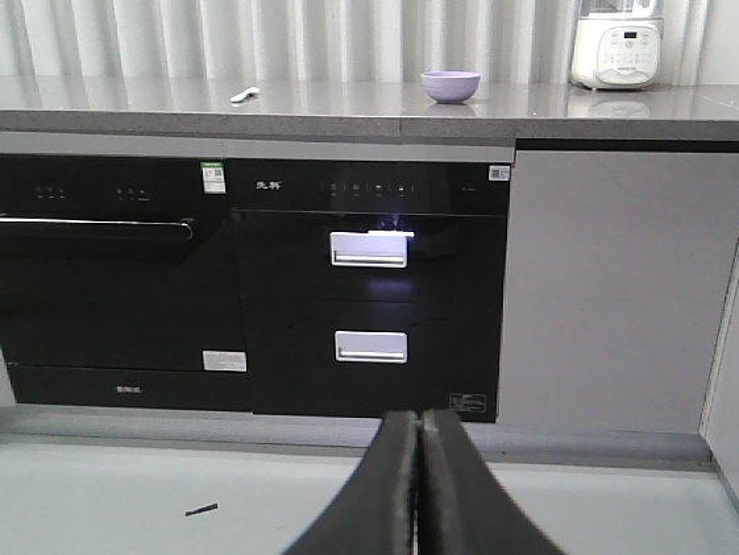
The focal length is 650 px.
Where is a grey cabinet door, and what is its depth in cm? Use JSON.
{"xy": [621, 277], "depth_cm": 138.0}
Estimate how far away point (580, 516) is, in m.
1.452
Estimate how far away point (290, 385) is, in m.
1.544
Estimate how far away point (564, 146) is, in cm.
127.9
